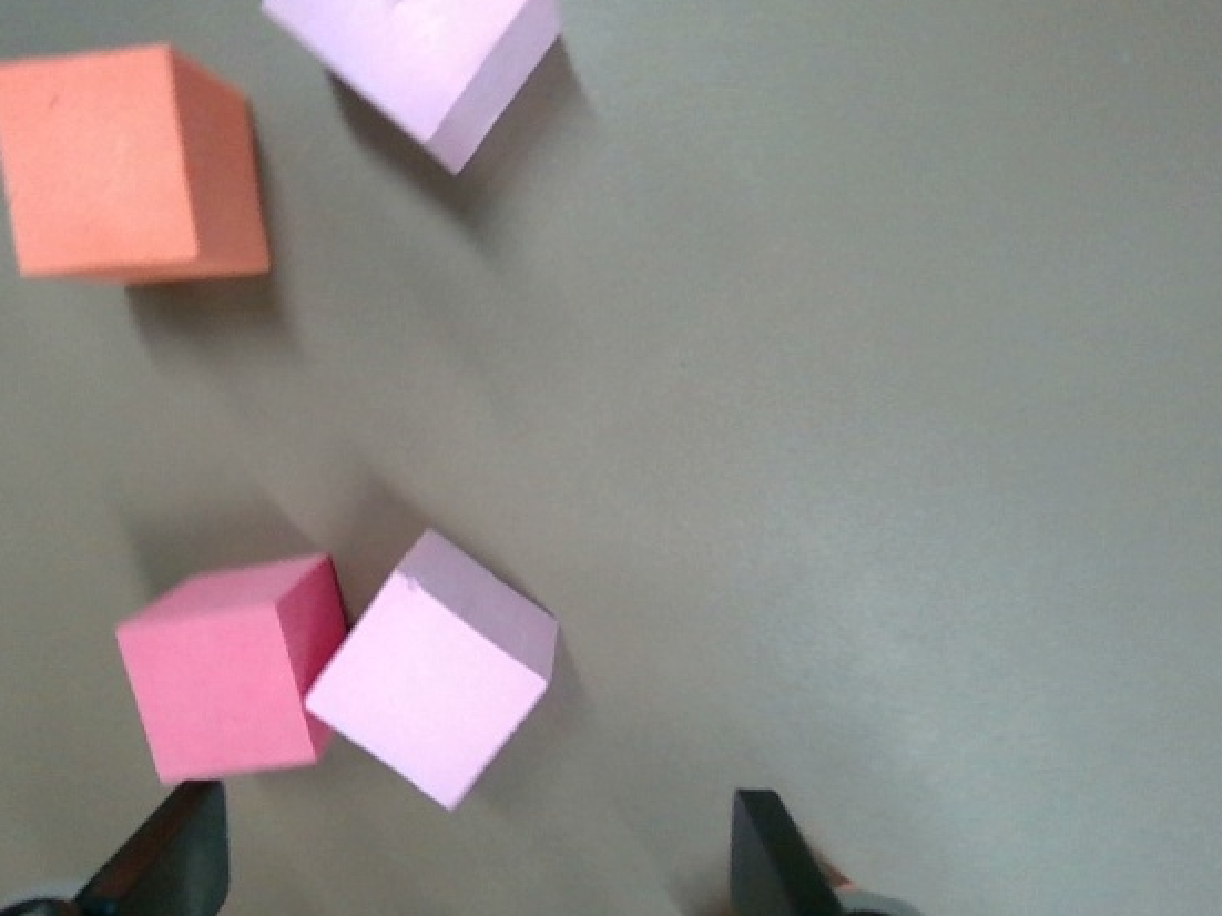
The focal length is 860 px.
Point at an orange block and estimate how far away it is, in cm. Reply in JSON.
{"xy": [125, 163], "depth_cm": 26.0}
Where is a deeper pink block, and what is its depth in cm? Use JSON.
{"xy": [229, 666], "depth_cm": 29.2}
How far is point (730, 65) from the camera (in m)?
0.29
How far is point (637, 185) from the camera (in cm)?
30.5
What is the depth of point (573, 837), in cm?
36.0
